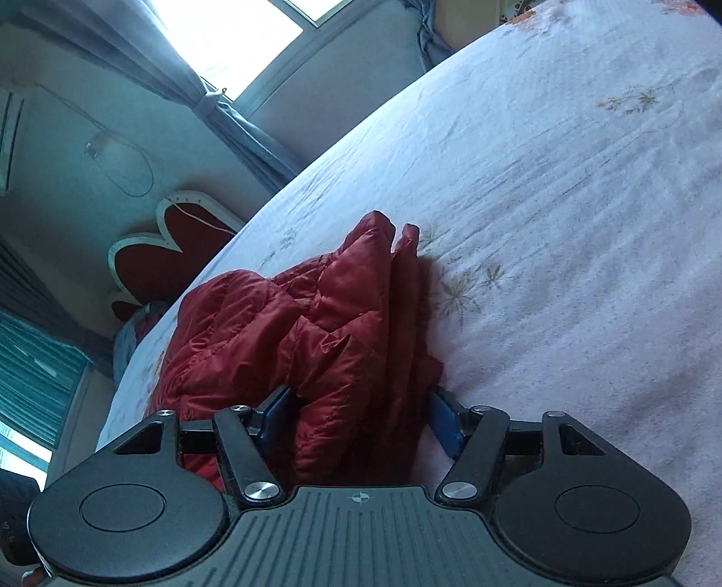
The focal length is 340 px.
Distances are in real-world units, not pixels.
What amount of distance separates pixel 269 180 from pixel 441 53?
3.041 ft

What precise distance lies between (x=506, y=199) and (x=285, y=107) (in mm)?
1453

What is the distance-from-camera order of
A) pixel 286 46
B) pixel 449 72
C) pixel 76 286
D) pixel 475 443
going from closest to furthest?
pixel 475 443 → pixel 449 72 → pixel 286 46 → pixel 76 286

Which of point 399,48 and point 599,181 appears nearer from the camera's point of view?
point 599,181

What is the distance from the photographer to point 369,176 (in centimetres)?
37.4

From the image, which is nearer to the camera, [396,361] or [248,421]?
[248,421]

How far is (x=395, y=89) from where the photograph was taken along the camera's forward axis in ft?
4.07

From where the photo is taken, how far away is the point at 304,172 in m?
0.59

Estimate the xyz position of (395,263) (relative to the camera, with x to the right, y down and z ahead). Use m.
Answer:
(0.017, -0.026, 0.174)

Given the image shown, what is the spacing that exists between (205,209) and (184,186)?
0.19m

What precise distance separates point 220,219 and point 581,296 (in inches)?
70.70

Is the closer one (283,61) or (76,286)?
(283,61)

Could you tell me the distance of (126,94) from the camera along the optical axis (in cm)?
106.7

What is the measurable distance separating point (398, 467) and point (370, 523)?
91mm

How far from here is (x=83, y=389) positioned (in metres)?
1.75

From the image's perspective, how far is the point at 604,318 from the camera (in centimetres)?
12.4

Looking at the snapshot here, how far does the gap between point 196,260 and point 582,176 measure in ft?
6.57

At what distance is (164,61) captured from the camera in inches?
35.11

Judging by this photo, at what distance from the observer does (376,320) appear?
0.14 meters

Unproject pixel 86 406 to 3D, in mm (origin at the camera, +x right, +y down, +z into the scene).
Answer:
(-1937, 645, 1714)

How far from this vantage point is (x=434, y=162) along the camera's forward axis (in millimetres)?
292

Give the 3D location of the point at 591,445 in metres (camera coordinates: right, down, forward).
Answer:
(0.059, 0.034, 0.067)

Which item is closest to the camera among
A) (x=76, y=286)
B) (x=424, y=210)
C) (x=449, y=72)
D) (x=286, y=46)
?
(x=424, y=210)
